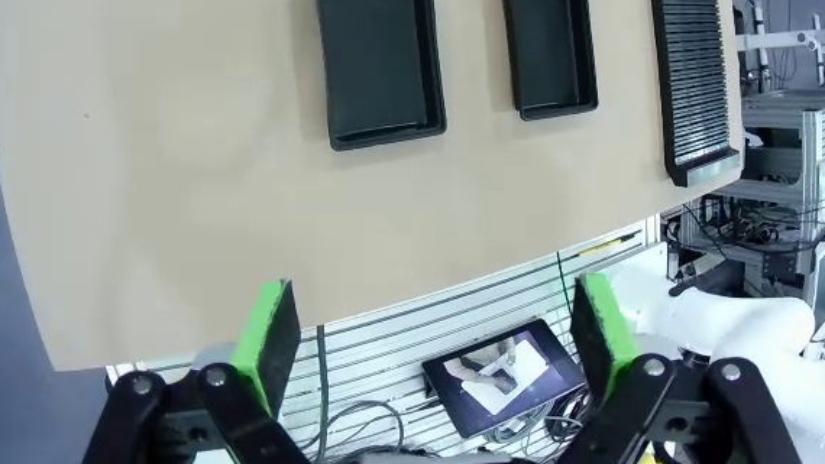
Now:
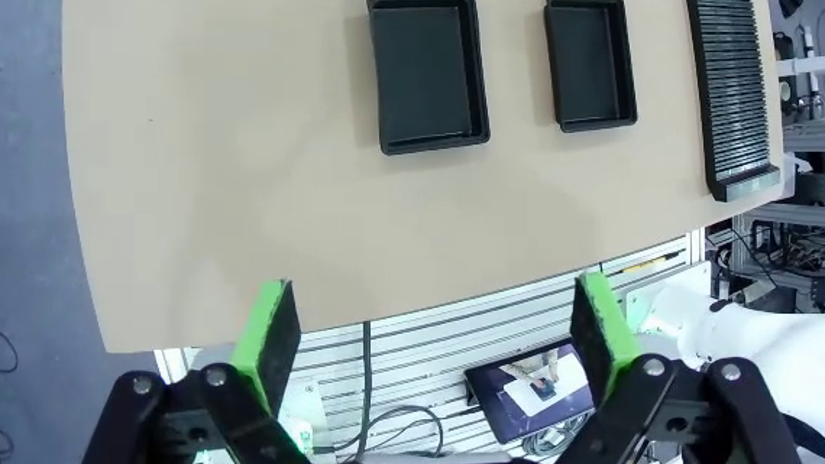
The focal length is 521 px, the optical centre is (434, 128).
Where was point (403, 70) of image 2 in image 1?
[353, 56]
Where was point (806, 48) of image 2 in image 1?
[756, 22]
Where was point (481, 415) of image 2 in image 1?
[440, 407]
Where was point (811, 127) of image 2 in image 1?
[760, 102]
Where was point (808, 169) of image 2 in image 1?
[759, 144]
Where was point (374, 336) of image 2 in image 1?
[327, 333]
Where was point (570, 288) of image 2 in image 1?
[527, 274]
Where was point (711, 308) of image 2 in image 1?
[670, 292]
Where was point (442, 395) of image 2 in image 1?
[399, 389]
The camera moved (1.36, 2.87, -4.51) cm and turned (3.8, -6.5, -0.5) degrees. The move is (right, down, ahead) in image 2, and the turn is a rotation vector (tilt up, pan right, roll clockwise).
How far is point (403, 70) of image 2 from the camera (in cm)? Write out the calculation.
Same point in image 1: (353, 56)
Lens distortion: small
Without the rotation = (353, 56) rotated by (-3.8, 6.5, 0.5) degrees = (414, 91)
Parallax in y = 91 − 70 = 21 px
Pixels from centre = 91 − 128 = -37 px
Depth = (focal length × move down − pixels from centre × move ahead) / parallax = (521 × 2.87 − (-37) × (-4.51)) / 21 = (1495.27 − 166.87) / 21 = 1328.4 / 21 = 63.3 cm
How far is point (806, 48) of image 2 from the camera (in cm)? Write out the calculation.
Same point in image 1: (756, 22)
Lens distortion: too large to triangulate
Depth by eye ≈ 236.0 cm
